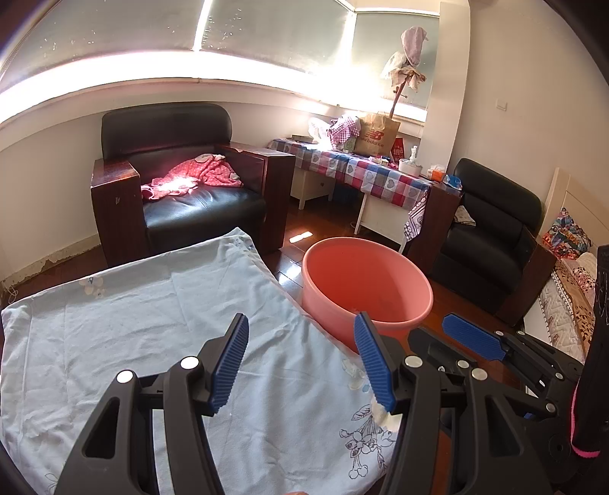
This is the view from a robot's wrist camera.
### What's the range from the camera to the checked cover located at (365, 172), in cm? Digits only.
142.0

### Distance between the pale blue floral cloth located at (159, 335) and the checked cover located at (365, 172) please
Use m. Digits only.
1.466

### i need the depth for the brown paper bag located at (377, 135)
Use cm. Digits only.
158.8

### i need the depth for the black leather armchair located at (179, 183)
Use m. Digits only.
0.962

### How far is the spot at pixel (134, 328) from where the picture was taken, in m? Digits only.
0.245

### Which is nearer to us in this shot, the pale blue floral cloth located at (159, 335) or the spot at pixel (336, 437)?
spot at pixel (336, 437)

